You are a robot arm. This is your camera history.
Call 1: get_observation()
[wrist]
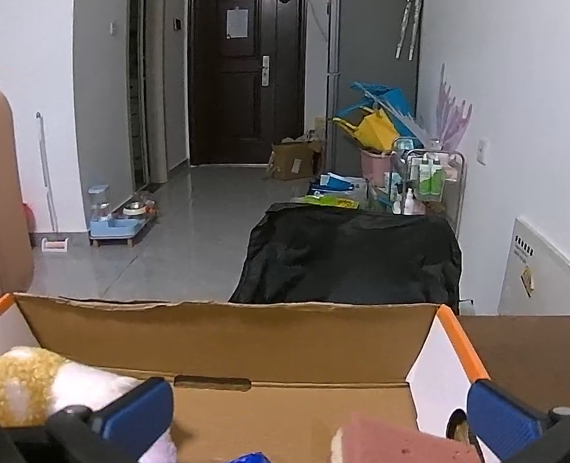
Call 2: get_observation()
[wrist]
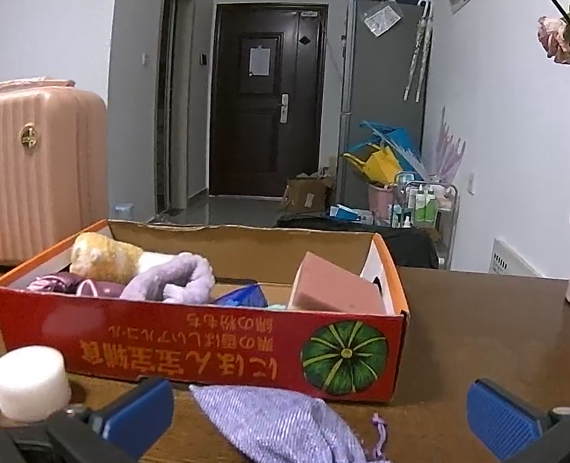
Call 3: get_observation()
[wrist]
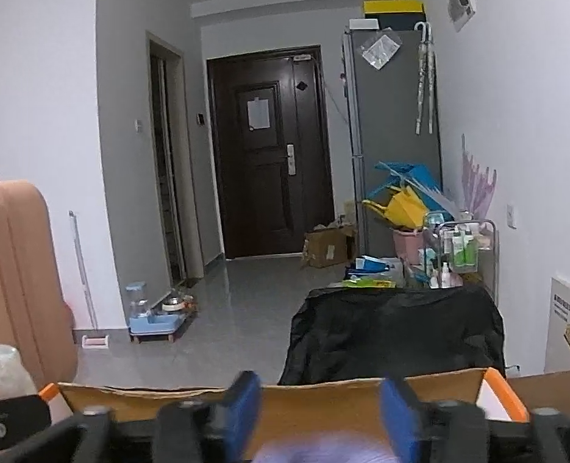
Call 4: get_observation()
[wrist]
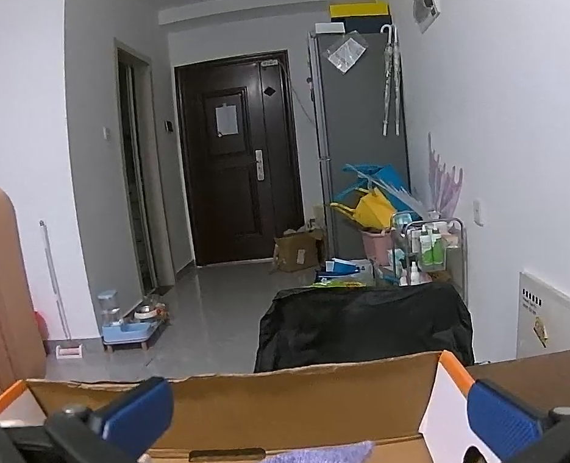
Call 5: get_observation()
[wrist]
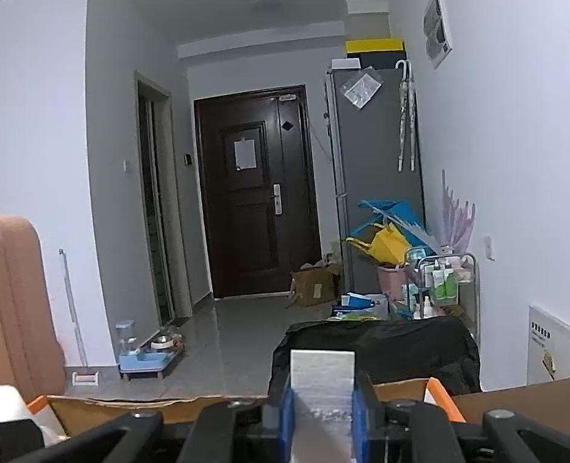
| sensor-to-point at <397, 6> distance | 2.81 m |
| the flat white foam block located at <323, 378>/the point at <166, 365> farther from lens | the point at <166, 365> |
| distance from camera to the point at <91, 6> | 2.47 m |
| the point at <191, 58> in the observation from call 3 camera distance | 4.08 m |
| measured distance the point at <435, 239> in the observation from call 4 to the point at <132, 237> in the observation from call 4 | 2.37 m |
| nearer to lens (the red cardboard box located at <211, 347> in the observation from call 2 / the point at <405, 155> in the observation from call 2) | the red cardboard box located at <211, 347> in the observation from call 2 |
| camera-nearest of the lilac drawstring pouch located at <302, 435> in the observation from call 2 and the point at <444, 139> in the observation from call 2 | the lilac drawstring pouch located at <302, 435> in the observation from call 2 |
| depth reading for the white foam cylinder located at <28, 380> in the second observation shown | 0.26 m |
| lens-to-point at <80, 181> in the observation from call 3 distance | 2.49 m |
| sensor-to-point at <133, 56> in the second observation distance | 2.86 m |
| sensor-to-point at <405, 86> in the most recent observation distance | 2.71 m |
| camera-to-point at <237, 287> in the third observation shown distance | 3.72 m |
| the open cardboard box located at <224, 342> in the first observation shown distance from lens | 0.30 m |
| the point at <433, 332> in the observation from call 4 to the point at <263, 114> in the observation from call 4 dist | 3.80 m |
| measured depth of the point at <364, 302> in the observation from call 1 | 1.03 m |
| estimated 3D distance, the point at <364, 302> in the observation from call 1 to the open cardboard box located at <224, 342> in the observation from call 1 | 0.77 m |
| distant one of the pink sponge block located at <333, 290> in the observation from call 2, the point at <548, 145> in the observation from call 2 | the point at <548, 145> in the observation from call 2 |
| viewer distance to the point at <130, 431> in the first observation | 0.10 m |
